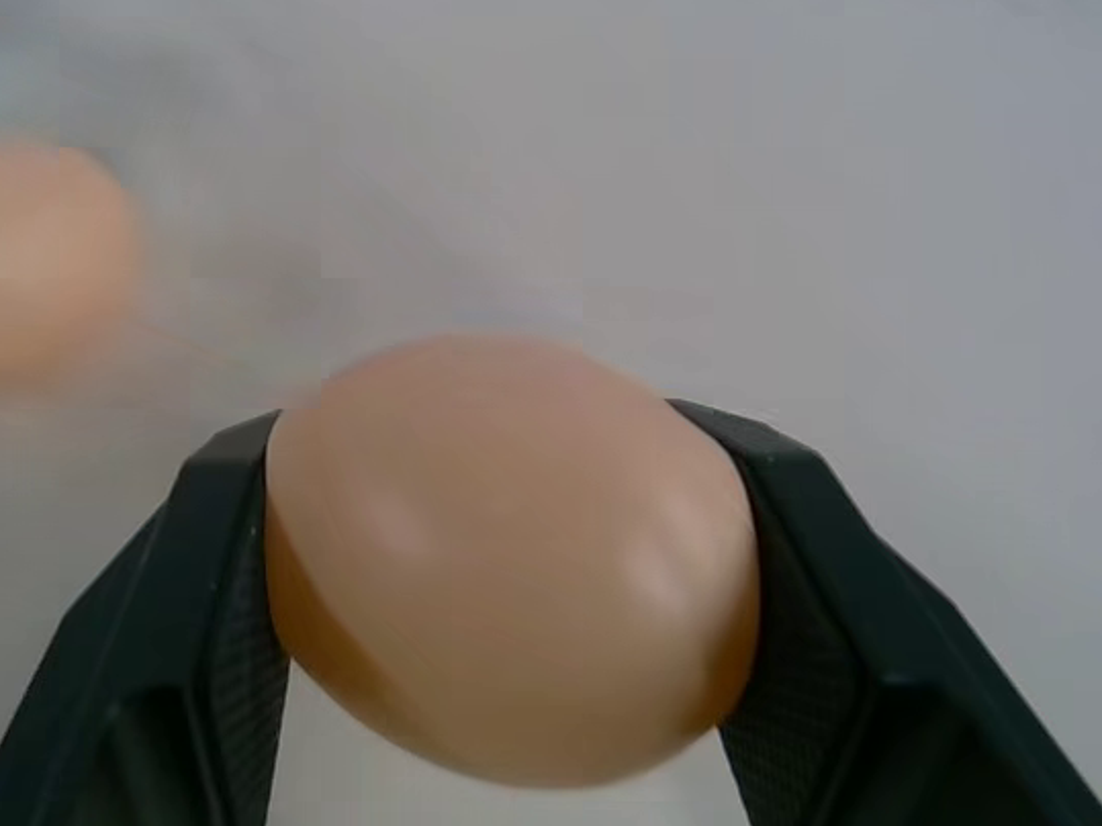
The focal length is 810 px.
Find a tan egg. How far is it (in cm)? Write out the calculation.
Location: (514, 544)
Edges: (268, 561), (755, 561)
Apparent size = 755 - 268 = 487 px
Actual size: about 4.3 cm
Depth = focal length * actual size / apparent size = 810 * 4.3 / 487 = 7.2 cm
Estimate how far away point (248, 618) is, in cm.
6.6
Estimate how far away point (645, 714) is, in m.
0.066
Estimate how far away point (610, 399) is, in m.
0.076
